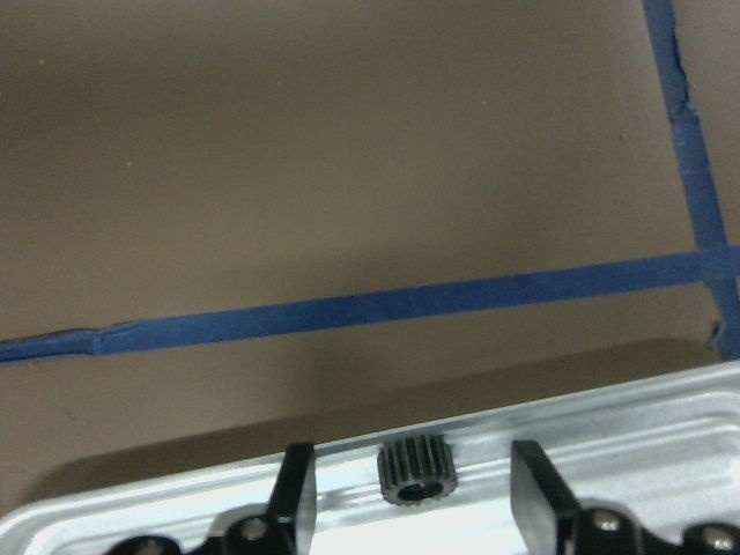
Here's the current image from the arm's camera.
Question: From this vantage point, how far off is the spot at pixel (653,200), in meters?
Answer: 0.176

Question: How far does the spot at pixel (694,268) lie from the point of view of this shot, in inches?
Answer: 6.8

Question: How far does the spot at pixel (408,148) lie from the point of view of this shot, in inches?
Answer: 7.2

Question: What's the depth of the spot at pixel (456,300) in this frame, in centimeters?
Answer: 17.4

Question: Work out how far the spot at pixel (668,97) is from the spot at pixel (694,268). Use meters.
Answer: 0.059

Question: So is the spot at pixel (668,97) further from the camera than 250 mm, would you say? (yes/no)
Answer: No

